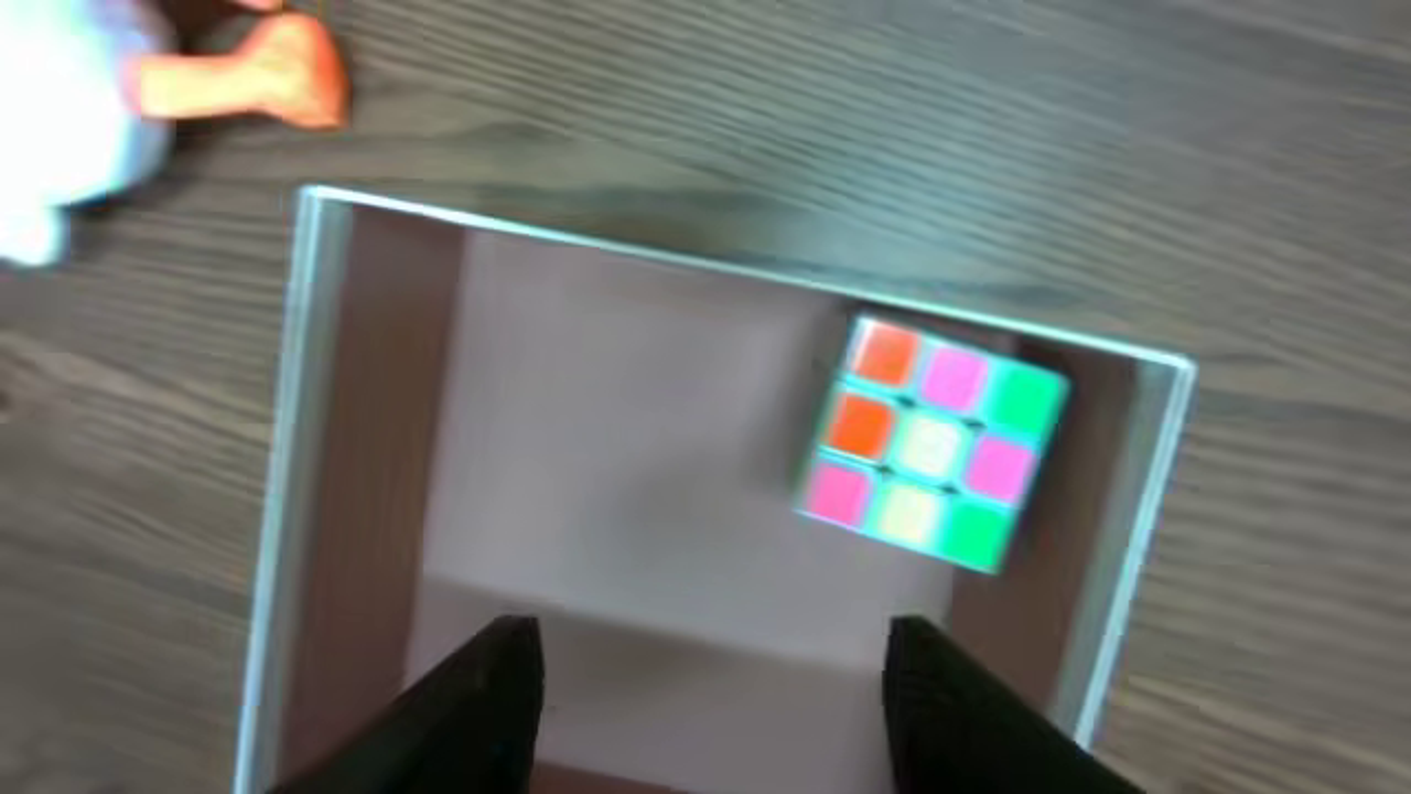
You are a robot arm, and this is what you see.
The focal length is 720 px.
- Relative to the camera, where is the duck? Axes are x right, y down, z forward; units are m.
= -0.163, -0.084, 0.193
